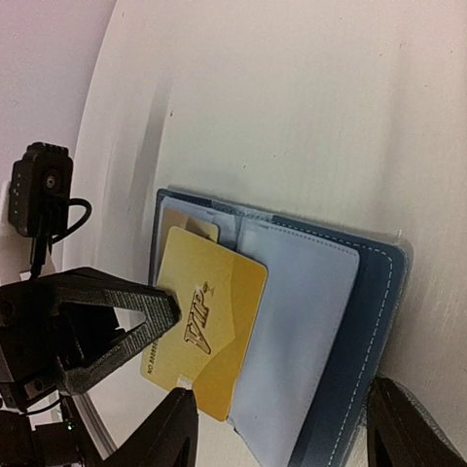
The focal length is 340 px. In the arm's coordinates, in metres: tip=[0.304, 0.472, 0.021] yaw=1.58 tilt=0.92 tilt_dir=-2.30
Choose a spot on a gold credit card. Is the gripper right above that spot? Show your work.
Gold credit card: at (215, 282)
Going straight down, the gripper lands at: (305, 391)
Gap right in the image: about -0.048 m
Gap up in the image: about 0.036 m
Image right, in the arm's axes = (cos(yaw), sin(yaw)) = (cos(1.58), sin(1.58)) = (-0.009, 1.000)
Image up, in the arm's axes = (-sin(yaw), cos(yaw)) = (-1.000, -0.009)
Move = gap right * image right + gap up * image up = -0.048 * (-0.009, 1.000) + 0.036 * (-1.000, -0.009) = (-0.036, -0.048) m
Target = tip + move = (0.304, 0.472) + (-0.036, -0.048) = (0.268, 0.424) m
Length of the move = sqrt((-0.036)^2 + (-0.048)^2) = 0.060 m
Lined up (within 0.02 m)? 0.060 >= 0.02, so no
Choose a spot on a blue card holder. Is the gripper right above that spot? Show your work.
Blue card holder: at (323, 443)
Going straight down, the gripper lands at: (305, 391)
Gap right in the image: about 0.007 m
Gap up in the image: about -0.018 m
Image right, in the arm's axes = (cos(yaw), sin(yaw)) = (cos(1.58), sin(1.58)) = (-0.009, 1.000)
Image up, in the arm's axes = (-sin(yaw), cos(yaw)) = (-1.000, -0.009)
Move = gap right * image right + gap up * image up = 0.007 * (-0.009, 1.000) + (-0.018) * (-1.000, -0.009) = (0.018, 0.007) m
Target = tip + move = (0.304, 0.472) + (0.018, 0.007) = (0.322, 0.479) m
Length of the move = sqrt(0.018^2 + 0.007^2) = 0.019 m
Lined up (within 0.02 m)? 0.019 < 0.02, so yes
